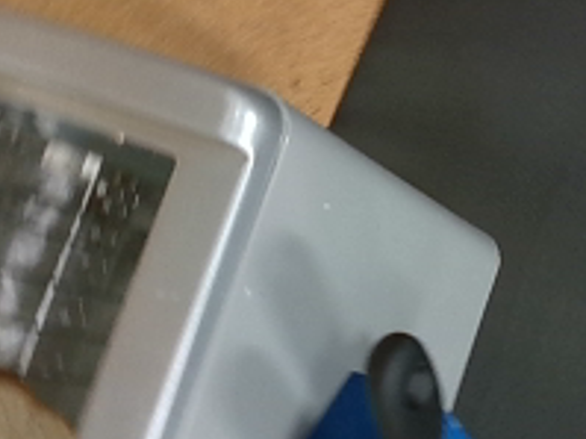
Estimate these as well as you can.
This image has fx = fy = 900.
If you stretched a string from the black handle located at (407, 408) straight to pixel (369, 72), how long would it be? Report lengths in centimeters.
48.0 centimeters
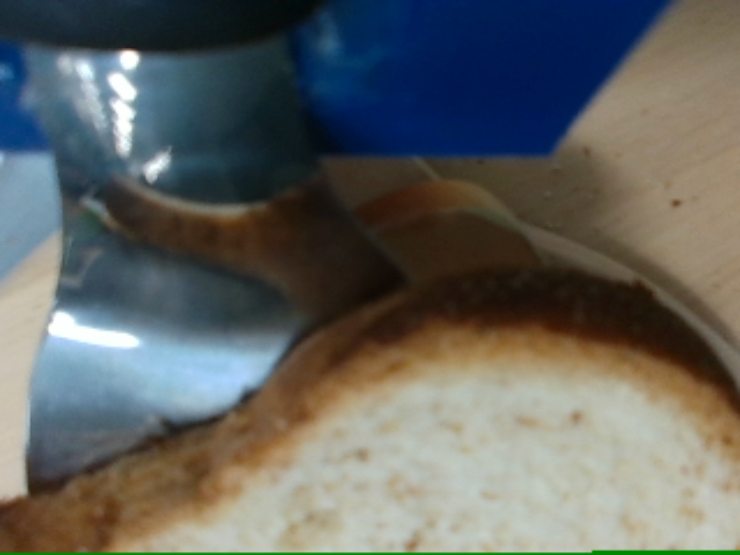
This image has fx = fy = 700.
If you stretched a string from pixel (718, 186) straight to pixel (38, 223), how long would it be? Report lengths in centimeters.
10.8 centimeters
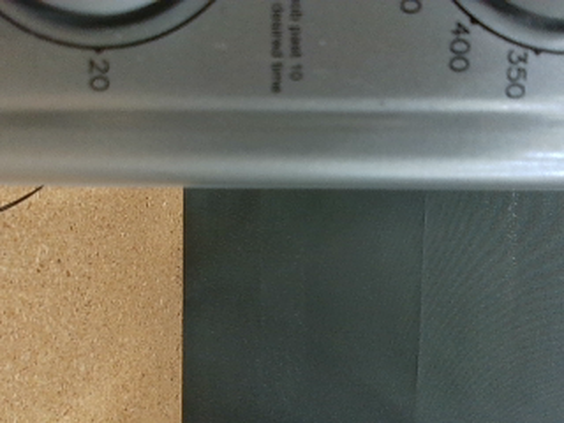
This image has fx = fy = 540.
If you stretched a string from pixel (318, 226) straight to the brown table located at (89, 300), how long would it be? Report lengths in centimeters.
18.9 centimeters
